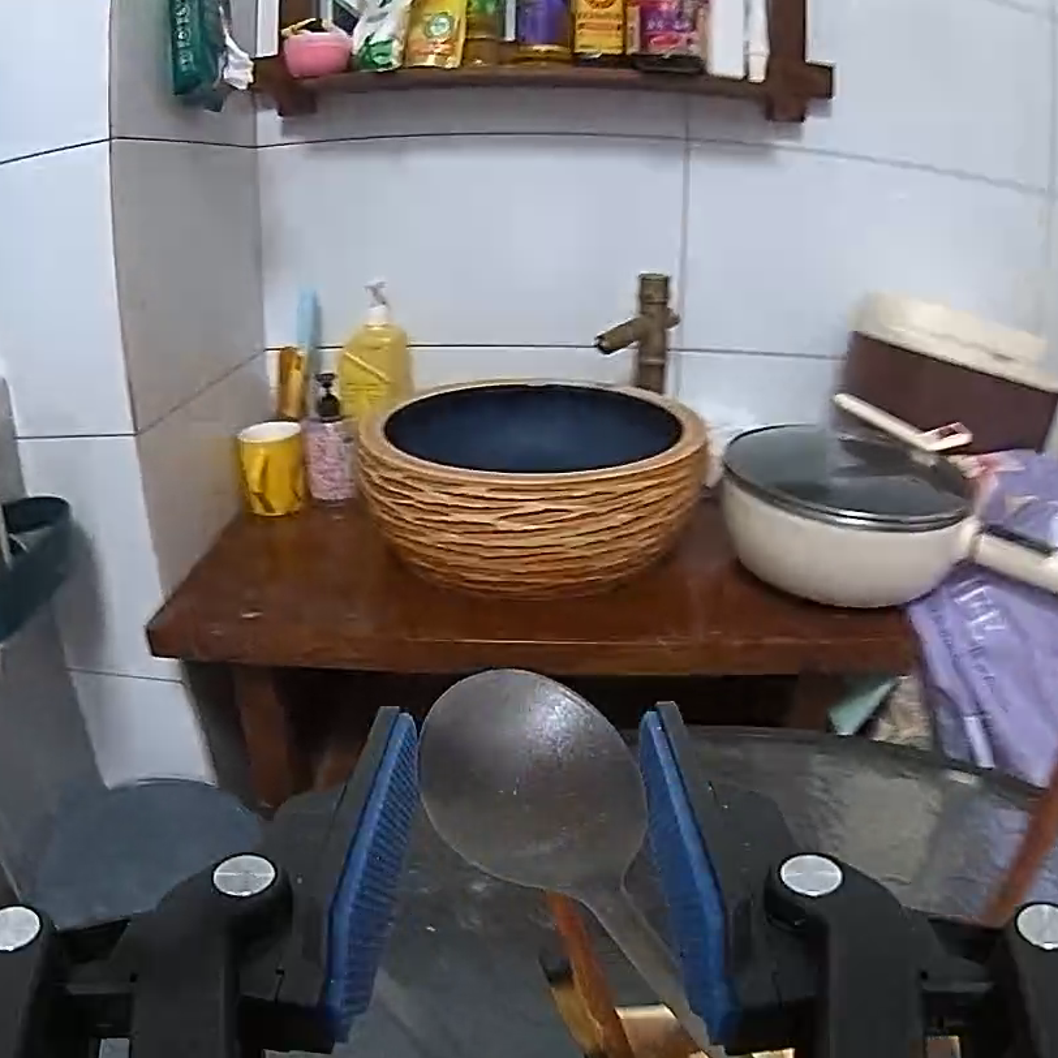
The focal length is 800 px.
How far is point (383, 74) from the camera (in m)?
0.880
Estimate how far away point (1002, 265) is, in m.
1.031
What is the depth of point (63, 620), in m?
0.830
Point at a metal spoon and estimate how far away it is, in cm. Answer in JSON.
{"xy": [530, 786], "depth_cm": 12.7}
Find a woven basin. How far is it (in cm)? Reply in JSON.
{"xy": [494, 486], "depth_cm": 72.3}
